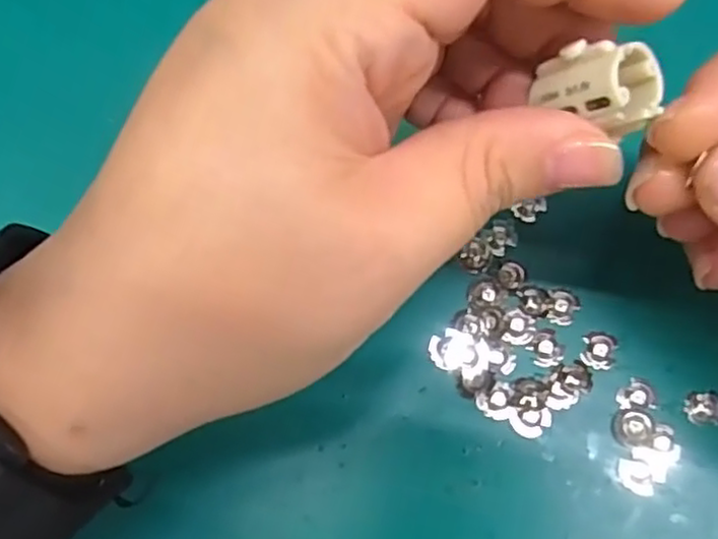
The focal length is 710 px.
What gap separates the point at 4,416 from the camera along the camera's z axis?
124 mm

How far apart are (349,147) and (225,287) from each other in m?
0.030

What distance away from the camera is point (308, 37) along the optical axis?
0.110 meters

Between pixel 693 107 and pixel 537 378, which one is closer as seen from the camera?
pixel 693 107

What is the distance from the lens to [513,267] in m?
0.205

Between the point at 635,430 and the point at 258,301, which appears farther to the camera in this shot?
the point at 635,430

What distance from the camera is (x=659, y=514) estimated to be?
9.41 inches

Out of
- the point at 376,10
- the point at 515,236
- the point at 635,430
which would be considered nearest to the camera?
the point at 376,10

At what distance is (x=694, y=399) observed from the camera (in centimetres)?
19.2

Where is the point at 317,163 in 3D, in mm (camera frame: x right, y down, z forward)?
(-7, -17, 114)

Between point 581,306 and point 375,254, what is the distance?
10.2 cm

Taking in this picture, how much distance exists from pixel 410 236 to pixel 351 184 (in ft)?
0.052

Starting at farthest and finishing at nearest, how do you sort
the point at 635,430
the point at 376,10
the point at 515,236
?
the point at 515,236 → the point at 635,430 → the point at 376,10

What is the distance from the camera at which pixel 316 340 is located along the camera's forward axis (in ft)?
0.397

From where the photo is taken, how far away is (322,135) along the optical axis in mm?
114

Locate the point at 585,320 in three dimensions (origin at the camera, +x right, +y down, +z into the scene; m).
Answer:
(0.064, 0.014, 0.201)

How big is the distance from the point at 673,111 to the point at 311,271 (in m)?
0.073

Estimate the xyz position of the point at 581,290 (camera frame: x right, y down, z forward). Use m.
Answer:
(0.064, 0.006, 0.205)

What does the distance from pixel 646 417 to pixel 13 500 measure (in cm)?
15.1

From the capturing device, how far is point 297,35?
11.0 centimetres

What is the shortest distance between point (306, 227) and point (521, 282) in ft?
0.350

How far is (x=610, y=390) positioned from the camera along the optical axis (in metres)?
0.195

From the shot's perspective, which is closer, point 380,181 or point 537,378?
point 380,181
